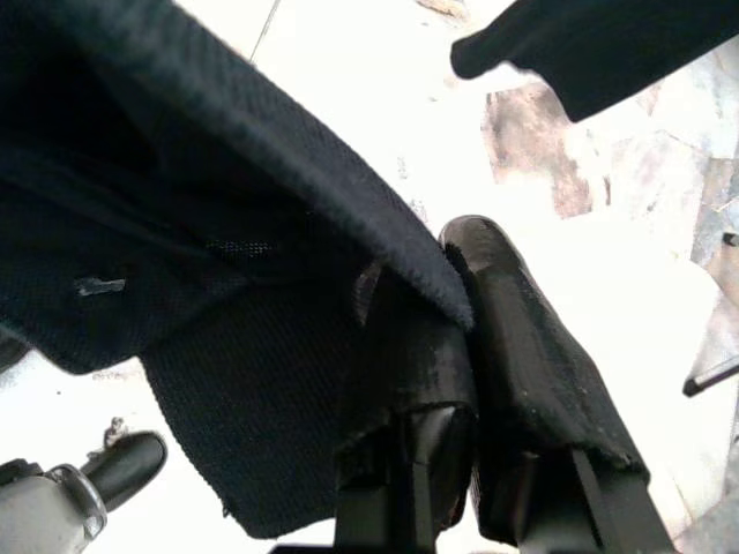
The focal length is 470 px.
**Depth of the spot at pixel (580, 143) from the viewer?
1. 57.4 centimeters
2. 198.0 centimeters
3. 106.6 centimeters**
3

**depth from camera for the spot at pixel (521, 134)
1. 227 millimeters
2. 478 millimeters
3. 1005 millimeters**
3

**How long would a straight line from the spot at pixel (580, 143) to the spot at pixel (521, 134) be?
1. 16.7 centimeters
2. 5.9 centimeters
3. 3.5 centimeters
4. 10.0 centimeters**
1

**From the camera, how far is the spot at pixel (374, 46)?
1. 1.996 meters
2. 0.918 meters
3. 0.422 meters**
2

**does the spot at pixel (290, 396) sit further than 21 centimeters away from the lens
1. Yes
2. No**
2

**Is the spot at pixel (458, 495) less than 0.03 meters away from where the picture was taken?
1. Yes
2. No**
2

